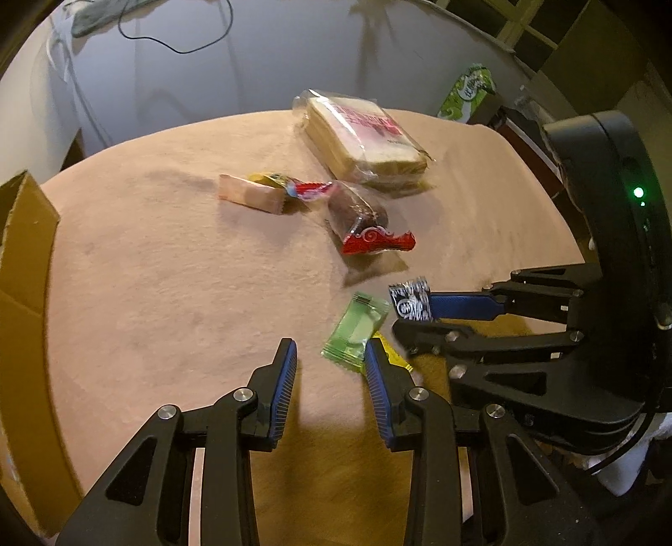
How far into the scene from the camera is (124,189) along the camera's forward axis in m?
0.15

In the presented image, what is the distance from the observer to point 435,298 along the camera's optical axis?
0.15 m

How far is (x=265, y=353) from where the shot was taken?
139 mm

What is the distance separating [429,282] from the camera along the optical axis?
183 millimetres

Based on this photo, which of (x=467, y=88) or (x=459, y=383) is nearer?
(x=459, y=383)

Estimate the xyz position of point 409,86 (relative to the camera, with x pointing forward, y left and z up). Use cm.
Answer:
(62.1, -25.0, 61.8)

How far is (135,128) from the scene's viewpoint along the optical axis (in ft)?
1.38

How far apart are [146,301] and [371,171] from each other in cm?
17.7

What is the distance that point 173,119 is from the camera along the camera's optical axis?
46.4 cm

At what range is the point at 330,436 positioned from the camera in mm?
128

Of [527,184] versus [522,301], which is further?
[527,184]

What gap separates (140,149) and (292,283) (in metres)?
0.20

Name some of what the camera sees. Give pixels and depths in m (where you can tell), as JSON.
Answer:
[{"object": "green carton", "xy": [466, 90], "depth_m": 0.589}, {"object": "black candy", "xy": [410, 300], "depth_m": 0.165}, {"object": "green candy", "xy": [355, 332], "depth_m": 0.151}, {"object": "cardboard box", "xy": [25, 235]}, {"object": "tan wafer pack", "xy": [250, 195], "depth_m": 0.163}]

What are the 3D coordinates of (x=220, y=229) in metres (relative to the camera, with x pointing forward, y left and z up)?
(0.160, 0.075, 0.034)

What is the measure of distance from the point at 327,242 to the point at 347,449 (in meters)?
0.14

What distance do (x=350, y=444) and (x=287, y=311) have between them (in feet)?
0.29

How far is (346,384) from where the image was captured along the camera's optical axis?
0.14 metres

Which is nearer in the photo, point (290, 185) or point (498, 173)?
point (290, 185)
